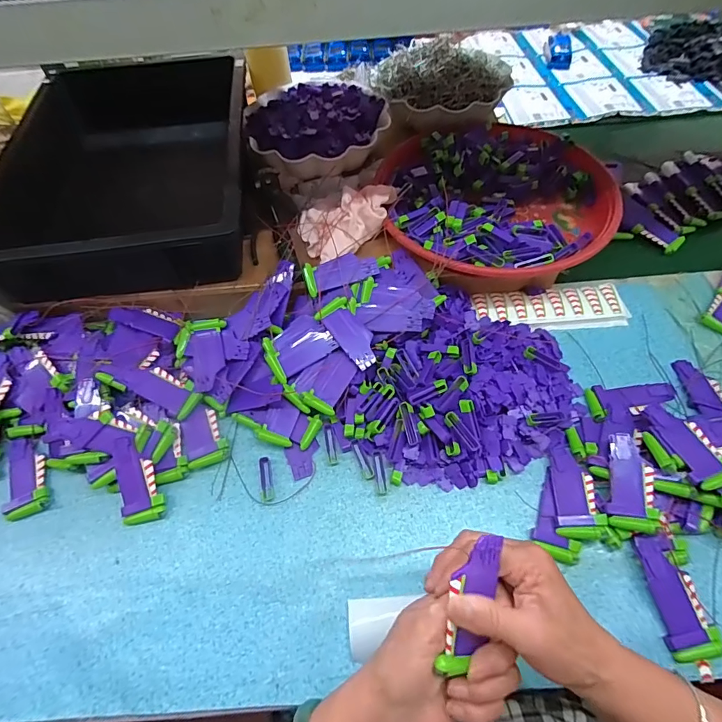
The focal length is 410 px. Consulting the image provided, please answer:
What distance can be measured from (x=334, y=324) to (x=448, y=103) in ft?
1.34

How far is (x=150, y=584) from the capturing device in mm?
402

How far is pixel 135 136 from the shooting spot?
2.318 ft

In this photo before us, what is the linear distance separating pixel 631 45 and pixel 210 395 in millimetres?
1237

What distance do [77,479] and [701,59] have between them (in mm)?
1367

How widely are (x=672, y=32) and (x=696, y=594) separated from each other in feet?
3.92

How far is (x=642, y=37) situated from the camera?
1.01 m

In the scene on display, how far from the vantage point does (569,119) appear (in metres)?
0.80

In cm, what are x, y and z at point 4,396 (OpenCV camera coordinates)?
(-40.8, 4.0, 47.4)

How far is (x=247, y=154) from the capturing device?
2.000ft

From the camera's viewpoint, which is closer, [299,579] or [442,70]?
[299,579]

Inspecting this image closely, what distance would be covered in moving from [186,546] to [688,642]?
466 millimetres

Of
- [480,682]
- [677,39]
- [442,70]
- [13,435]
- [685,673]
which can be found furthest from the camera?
[677,39]

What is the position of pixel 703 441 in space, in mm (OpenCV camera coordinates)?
(336, 79, 406)

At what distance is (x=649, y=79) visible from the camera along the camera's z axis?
896mm

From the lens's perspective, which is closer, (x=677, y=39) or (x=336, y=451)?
(x=336, y=451)

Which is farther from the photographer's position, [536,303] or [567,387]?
[536,303]

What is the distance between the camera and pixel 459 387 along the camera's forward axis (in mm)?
452

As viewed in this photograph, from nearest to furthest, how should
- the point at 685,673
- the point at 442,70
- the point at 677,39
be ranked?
the point at 685,673 → the point at 442,70 → the point at 677,39

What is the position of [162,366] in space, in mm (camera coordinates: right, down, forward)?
(-238, 6, 495)

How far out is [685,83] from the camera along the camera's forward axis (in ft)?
2.85

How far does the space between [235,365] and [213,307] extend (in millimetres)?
94

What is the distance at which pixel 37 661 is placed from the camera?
0.38 metres
